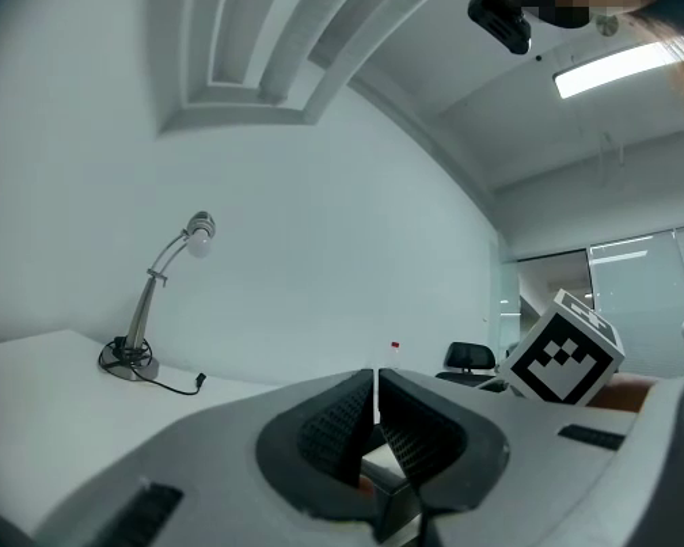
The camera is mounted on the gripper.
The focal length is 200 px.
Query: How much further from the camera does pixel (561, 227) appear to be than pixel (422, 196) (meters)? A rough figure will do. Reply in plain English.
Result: The distance from the camera to pixel (561, 227) exceeds that to pixel (422, 196) by 0.4 meters.
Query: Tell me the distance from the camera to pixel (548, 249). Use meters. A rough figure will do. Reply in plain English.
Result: As far as I can tell, pixel (548, 249) is 1.8 meters from the camera.
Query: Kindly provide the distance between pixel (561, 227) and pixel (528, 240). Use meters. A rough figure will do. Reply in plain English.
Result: As the crow flies, pixel (561, 227) to pixel (528, 240) is 0.5 meters.
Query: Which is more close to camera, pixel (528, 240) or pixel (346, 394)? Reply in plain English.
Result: Between pixel (528, 240) and pixel (346, 394), the one closer to the camera is pixel (346, 394).
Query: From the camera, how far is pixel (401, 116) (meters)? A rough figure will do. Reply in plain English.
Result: The distance between the camera and pixel (401, 116) comes out to 1.6 meters.
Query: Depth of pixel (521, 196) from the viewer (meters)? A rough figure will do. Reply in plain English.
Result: Measured from the camera, pixel (521, 196) is 2.2 meters away.
